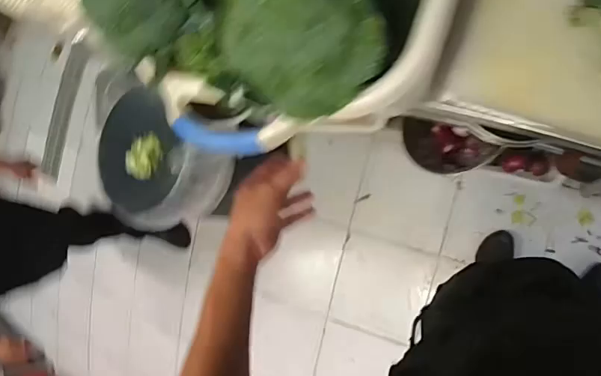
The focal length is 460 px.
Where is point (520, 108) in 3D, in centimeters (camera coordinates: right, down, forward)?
(23.5, -9.1, 45.5)

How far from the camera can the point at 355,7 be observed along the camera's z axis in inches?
12.18

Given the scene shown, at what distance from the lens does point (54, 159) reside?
7.232ft

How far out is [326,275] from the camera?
4.773ft

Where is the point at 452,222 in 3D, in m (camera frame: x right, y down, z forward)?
(0.445, 0.099, 1.295)

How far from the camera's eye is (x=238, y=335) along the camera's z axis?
452 mm

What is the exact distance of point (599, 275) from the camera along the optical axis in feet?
3.40

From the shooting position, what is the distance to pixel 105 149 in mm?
1176

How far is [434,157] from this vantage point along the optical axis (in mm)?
991

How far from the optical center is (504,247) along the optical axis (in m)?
1.22

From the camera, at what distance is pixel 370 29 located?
1.035 feet

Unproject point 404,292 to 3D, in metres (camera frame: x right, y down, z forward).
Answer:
(0.312, 0.316, 1.342)
